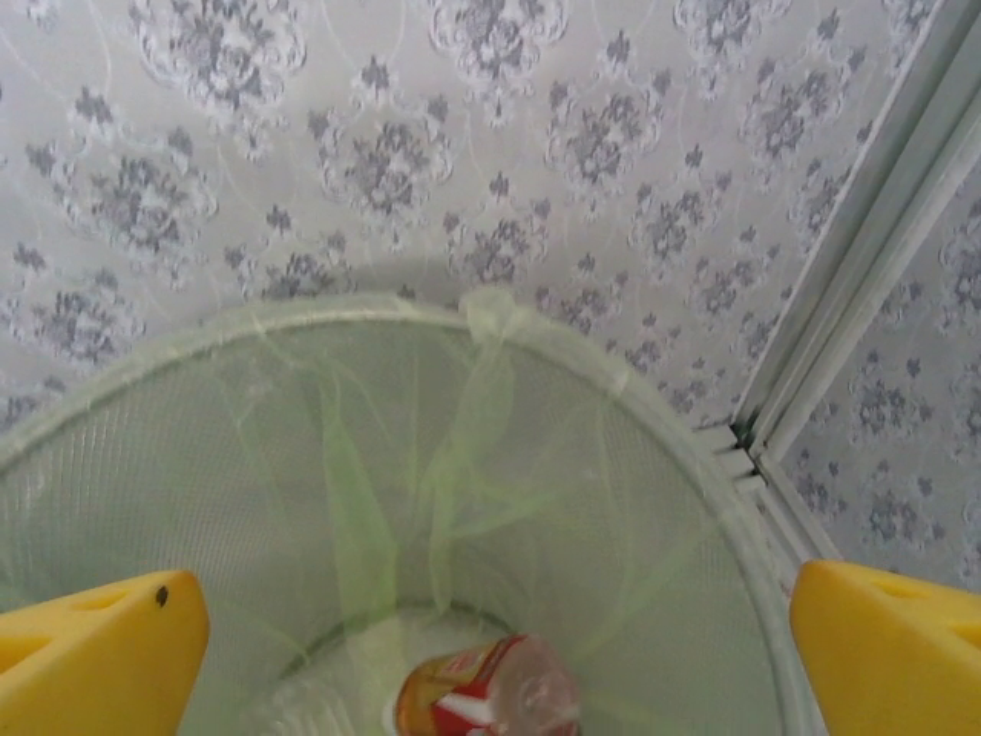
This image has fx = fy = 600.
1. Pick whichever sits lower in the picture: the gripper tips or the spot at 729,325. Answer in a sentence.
The gripper tips are lower in the picture.
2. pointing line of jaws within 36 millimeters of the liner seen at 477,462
no
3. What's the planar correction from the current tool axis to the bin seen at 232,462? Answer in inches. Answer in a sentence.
To center the bin seen at 232,462 on the tool axis, the gripper moves 4.6 inches to the left and 3.1 inches down.
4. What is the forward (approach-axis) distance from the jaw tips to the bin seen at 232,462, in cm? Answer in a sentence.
In the gripper's forward direction, the gap from the tips to the bin seen at 232,462 measures 15.4 centimeters.
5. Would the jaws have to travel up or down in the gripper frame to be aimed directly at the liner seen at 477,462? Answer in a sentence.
In the gripper frame, pointing straight at the liner seen at 477,462 requires the gripper to move down.
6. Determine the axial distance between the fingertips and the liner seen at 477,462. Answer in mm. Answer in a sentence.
The gripper's remaining advance to be level with the liner seen at 477,462 is 166 millimeters.
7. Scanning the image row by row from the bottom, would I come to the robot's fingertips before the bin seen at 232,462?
Yes.
